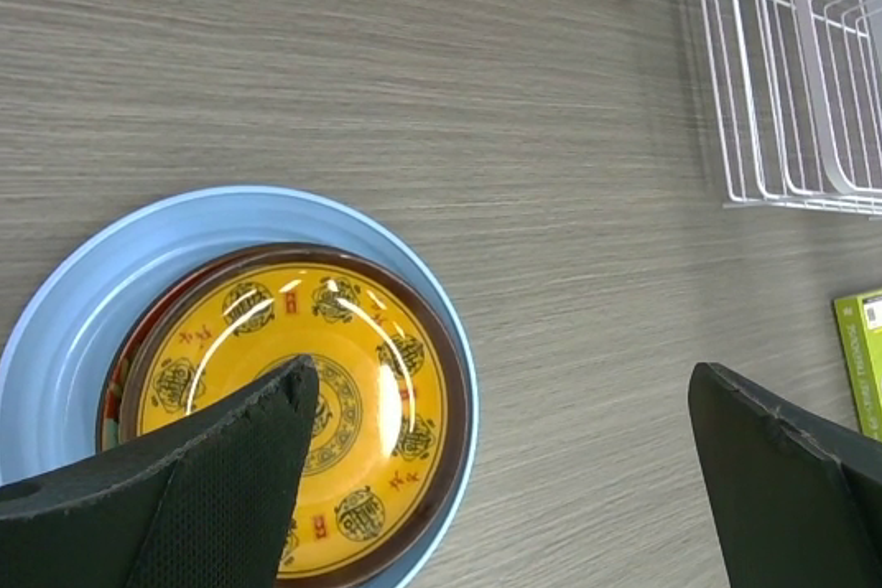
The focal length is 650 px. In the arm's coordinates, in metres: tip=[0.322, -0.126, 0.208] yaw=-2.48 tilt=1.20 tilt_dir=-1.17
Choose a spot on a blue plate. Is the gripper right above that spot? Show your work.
Blue plate: at (63, 345)
Going straight down, the gripper lands at: (287, 412)
Offset right in the picture ≈ -0.092 m
Offset up in the picture ≈ 0.022 m
Picture right, in the arm's axes = (cos(yaw), sin(yaw)) = (cos(-2.48), sin(-2.48)) = (-0.789, -0.614)
Picture up, in the arm's axes = (-sin(yaw), cos(yaw)) = (0.614, -0.789)
Move = offset right * picture right + offset up * picture up = -0.092 * (-0.789, -0.614) + 0.022 * (0.614, -0.789) = (0.086, 0.039) m
New position = tip + move = (0.322, -0.126) + (0.086, 0.039) = (0.408, -0.087) m
Distance to move = sqrt(0.086^2 + 0.039^2) = 0.094 m
Lined up (within 0.02 m)? 0.094 >= 0.02, so no
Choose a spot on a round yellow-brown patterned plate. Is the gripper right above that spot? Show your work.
Round yellow-brown patterned plate: at (392, 427)
Going straight down, the gripper lands at: (287, 412)
Offset right in the picture ≈ 0.046 m
Offset up in the picture ≈ -0.006 m
Picture right, in the arm's axes = (cos(yaw), sin(yaw)) = (cos(-2.48), sin(-2.48)) = (-0.789, -0.614)
Picture up, in the arm's axes = (-sin(yaw), cos(yaw)) = (0.614, -0.789)
Move = offset right * picture right + offset up * picture up = 0.046 * (-0.789, -0.614) + (-0.006) * (0.614, -0.789) = (-0.040, -0.024) m
New position = tip + move = (0.322, -0.126) + (-0.040, -0.024) = (0.282, -0.150) m
Distance to move = sqrt((-0.040)^2 + (-0.024)^2) = 0.047 m
Lined up (within 0.02 m)? 0.047 >= 0.02, so no
